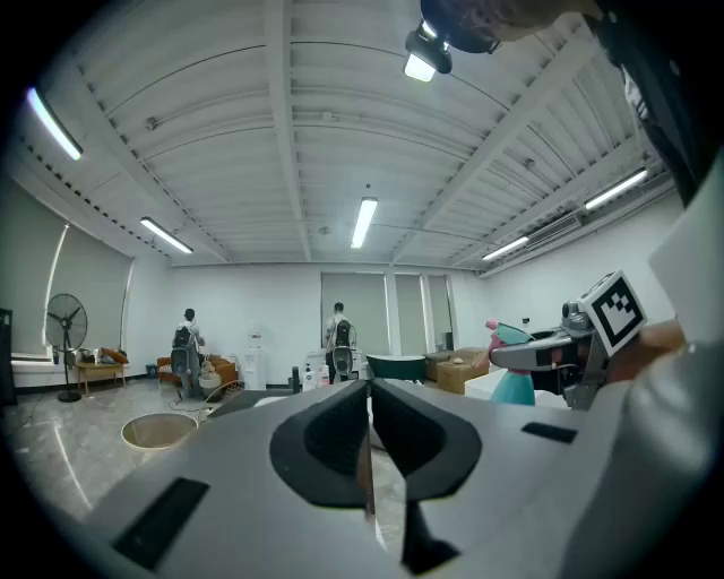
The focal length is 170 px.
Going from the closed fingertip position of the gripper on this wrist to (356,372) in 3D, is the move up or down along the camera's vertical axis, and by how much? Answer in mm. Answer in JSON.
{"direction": "down", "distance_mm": 1472}

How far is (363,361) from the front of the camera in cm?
333.5

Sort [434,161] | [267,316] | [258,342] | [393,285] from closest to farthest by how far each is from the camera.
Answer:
1. [434,161]
2. [258,342]
3. [267,316]
4. [393,285]

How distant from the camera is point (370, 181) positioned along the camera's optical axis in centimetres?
182.8

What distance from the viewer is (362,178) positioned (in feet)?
5.824

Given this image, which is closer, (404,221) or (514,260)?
(404,221)

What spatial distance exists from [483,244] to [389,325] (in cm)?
274.5

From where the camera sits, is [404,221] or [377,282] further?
[377,282]

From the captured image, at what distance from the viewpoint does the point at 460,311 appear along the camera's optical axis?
13.814 ft

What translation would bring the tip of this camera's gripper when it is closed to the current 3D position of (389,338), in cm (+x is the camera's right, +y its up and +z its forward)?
(58.0, -104.6, 368.9)

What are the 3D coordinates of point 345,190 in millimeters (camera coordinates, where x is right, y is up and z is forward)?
(-230, 1260, 1955)

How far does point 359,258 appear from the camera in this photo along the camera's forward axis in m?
3.768

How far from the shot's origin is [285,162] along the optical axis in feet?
4.131

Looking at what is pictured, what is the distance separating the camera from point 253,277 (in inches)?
133.46

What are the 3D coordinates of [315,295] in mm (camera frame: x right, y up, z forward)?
(-1068, -109, 3642)

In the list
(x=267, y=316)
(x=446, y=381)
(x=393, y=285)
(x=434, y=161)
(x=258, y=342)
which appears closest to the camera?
(x=434, y=161)

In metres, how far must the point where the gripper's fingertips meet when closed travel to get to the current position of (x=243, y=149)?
2.145

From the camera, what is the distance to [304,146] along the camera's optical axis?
1306 millimetres

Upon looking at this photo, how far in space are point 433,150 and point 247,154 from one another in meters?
1.890

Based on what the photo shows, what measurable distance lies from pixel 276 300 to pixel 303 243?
1.446 metres

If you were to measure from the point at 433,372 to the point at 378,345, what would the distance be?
132.4 centimetres

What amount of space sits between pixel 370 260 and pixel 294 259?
1.666 meters

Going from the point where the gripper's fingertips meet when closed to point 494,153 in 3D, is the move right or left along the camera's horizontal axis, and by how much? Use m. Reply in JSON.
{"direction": "right", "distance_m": 1.245}

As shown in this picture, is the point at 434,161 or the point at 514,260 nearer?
the point at 434,161

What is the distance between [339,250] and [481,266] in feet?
13.291

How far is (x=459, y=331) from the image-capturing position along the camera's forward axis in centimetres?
406.6

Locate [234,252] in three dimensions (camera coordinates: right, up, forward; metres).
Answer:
(-2.866, 0.846, 3.219)
